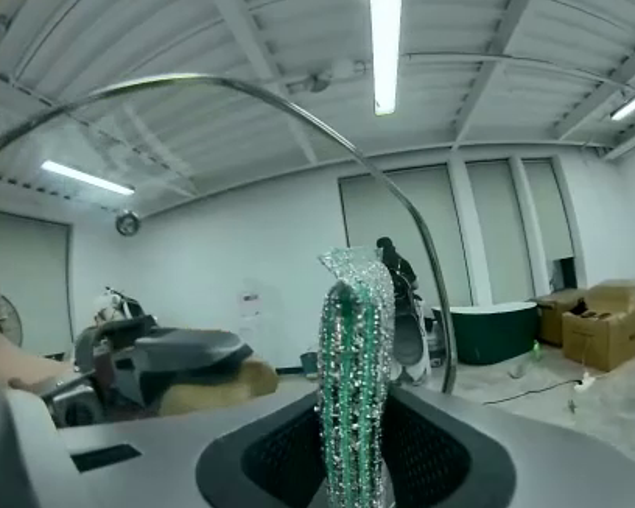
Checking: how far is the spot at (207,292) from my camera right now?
Roughly 352.3 cm from the viewpoint.
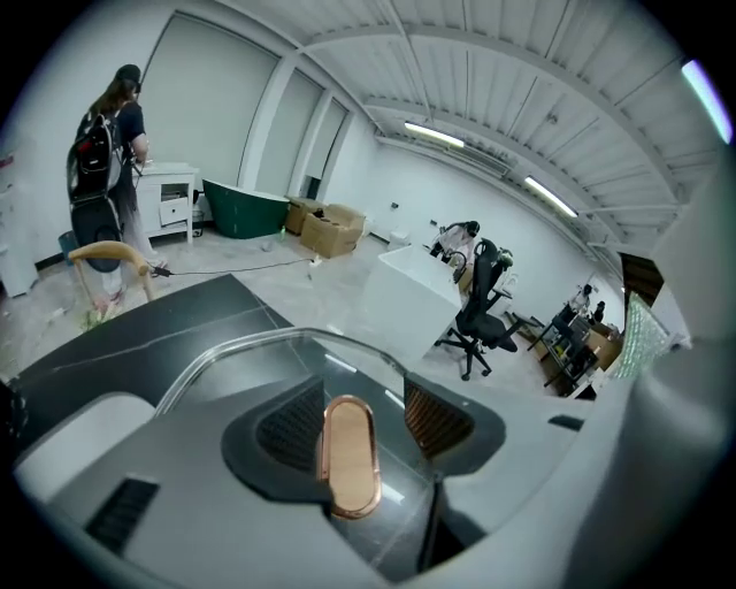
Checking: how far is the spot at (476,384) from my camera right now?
Roughly 138.5 cm from the viewpoint.
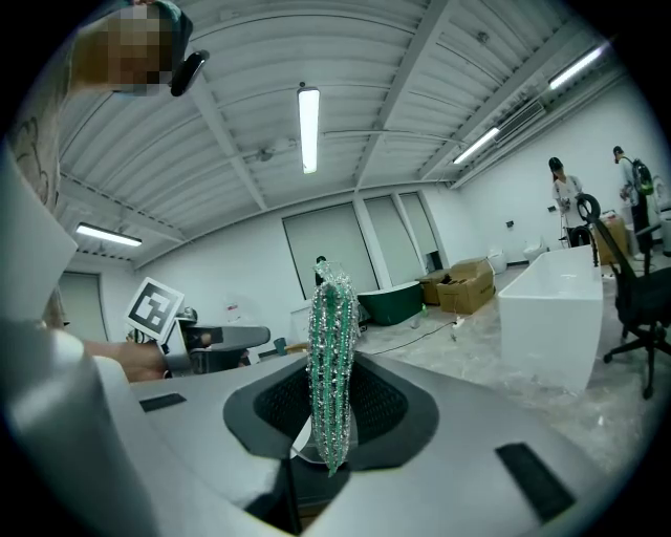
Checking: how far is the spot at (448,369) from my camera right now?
Roughly 110.0 cm from the viewpoint.
